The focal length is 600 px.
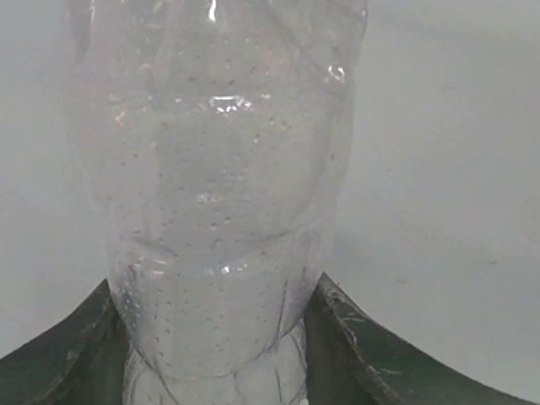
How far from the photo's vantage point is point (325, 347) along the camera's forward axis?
0.115 m

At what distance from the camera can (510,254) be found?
300 millimetres

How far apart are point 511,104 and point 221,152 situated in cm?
29.7

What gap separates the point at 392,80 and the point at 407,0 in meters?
0.070

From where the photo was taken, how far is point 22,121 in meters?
0.482

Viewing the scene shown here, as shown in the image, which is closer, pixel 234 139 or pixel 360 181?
pixel 234 139

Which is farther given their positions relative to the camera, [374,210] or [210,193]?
[374,210]

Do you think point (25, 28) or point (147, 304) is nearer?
point (147, 304)

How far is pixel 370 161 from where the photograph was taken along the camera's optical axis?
0.354 metres

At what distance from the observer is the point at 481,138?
339 millimetres

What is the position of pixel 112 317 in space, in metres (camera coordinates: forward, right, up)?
(0.114, -0.031, -0.022)

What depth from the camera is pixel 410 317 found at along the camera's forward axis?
29.8 cm

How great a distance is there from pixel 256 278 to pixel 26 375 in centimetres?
3.7

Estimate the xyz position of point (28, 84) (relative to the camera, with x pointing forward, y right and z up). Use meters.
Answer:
(0.505, -0.209, 0.102)

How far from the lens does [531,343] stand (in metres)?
0.275

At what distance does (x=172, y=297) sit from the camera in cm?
9.2

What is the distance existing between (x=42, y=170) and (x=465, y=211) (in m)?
0.302
